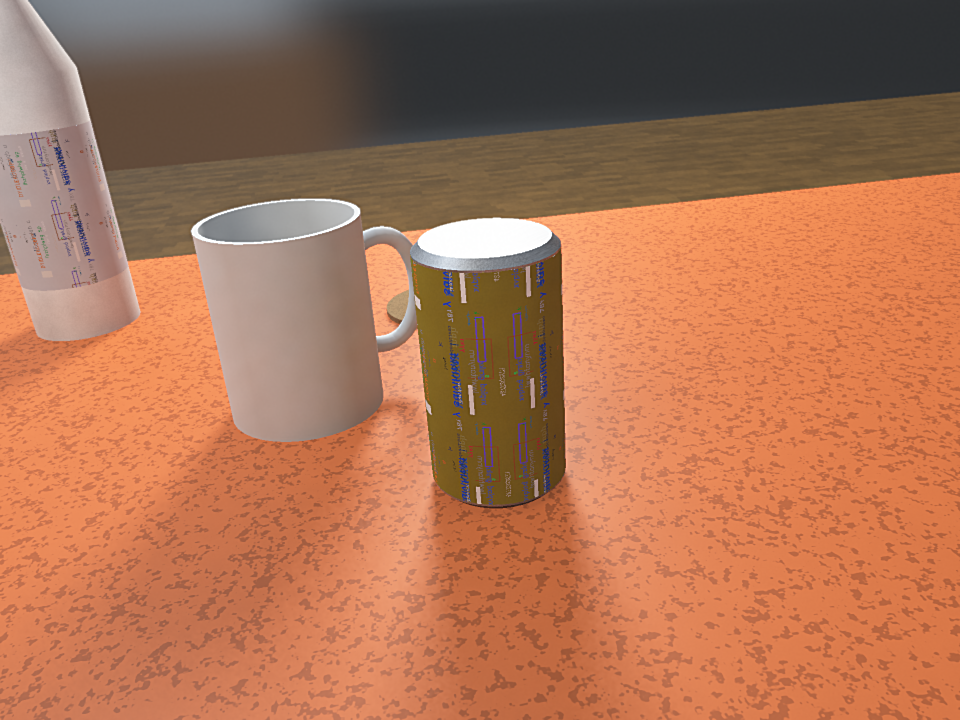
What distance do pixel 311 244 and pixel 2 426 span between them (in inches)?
9.32

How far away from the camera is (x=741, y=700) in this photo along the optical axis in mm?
266

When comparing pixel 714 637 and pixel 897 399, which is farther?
pixel 897 399

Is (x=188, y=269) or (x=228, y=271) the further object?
(x=188, y=269)

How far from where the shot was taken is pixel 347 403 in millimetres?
443

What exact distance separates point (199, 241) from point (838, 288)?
45.1cm

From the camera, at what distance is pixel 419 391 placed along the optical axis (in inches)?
19.11

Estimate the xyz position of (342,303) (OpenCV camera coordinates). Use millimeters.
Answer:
(-73, -30, 423)

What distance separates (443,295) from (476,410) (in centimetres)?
5.3

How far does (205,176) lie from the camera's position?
442.3 cm

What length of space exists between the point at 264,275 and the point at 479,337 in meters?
0.131

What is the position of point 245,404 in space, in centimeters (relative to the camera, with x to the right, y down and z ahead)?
(-12.9, 2.4, 43.9)

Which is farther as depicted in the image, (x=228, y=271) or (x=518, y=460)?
(x=228, y=271)

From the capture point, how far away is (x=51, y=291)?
1.901 ft

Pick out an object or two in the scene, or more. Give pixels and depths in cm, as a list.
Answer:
- can (492, 358): 33.5 cm

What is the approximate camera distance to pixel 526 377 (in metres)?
0.343

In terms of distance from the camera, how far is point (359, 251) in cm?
43.1

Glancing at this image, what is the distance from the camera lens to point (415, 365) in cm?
51.9
